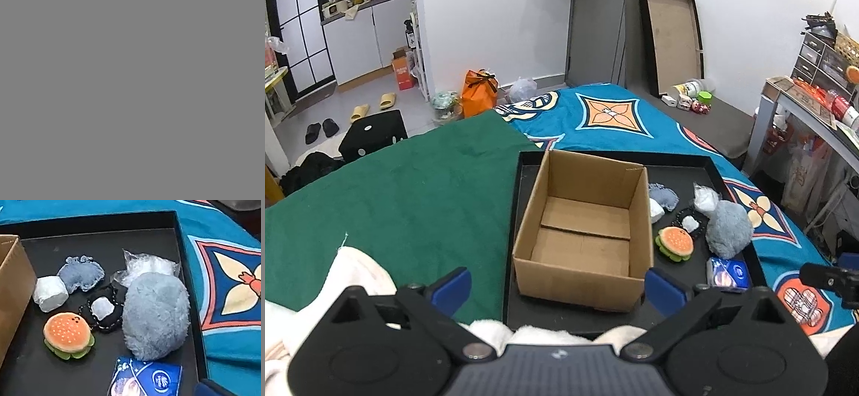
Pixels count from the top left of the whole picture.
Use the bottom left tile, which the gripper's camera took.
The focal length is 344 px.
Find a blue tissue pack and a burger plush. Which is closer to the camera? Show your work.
Blue tissue pack: pixel (145, 386), depth ≈ 33.7 cm
Burger plush: pixel (67, 336), depth ≈ 37.8 cm
Depths: 33.7 < 37.8
Closer: blue tissue pack
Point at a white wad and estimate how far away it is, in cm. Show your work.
Location: (50, 292)
Opposite edges: (33, 299), (64, 285)
Span in pixels = sqrt((64 - 33)^2 + (299 - 285)^2) = 34 px
Real span ≈ 4.3 cm
Depth = focal length * real span / span in pixels = 344 * 4.3 / 34 = 43.5 cm
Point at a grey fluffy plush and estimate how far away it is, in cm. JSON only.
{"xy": [156, 316], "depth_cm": 33.8}
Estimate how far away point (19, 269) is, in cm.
40.0
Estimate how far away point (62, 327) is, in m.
0.384
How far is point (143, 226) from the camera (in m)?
0.518
